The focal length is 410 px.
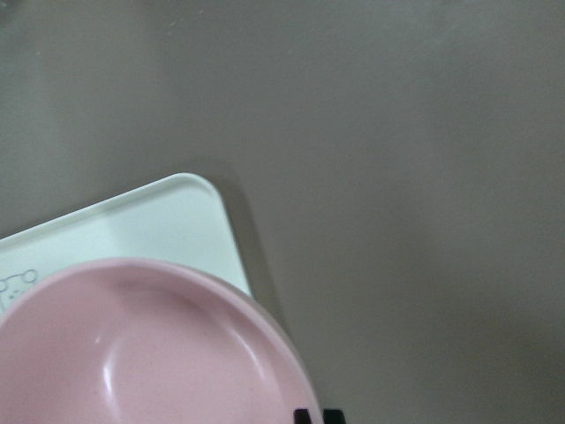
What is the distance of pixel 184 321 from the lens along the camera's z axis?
0.19 m

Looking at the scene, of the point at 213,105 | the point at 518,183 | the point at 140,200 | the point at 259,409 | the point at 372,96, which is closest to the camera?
the point at 259,409

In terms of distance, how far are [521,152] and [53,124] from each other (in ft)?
1.26

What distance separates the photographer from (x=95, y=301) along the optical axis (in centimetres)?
18.6

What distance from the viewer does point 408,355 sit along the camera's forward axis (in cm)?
29.2

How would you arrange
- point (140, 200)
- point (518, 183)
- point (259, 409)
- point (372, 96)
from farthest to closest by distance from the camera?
point (140, 200)
point (372, 96)
point (518, 183)
point (259, 409)

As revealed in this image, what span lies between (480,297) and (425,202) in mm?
73

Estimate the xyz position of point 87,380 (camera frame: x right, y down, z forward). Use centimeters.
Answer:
(-9.1, 7.9, 19.0)

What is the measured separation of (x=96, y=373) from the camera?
0.627 feet

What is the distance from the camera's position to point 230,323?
19.1 centimetres

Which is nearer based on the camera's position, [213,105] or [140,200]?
[213,105]

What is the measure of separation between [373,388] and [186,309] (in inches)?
6.96

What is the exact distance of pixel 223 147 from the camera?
0.33 meters

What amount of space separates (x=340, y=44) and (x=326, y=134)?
2.57 inches

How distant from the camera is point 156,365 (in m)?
0.19

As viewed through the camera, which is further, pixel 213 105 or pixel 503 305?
pixel 213 105

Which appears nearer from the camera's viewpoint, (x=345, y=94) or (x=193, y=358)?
(x=193, y=358)

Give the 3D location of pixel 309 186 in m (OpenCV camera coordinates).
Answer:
(0.019, -0.018, 0.308)

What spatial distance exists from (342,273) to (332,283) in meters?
0.01

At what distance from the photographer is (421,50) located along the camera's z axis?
0.921ft

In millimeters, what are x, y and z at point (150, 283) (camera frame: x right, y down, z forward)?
(-62, 34, 189)

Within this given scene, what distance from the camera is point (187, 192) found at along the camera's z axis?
33.5cm

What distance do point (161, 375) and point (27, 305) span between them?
0.07 m
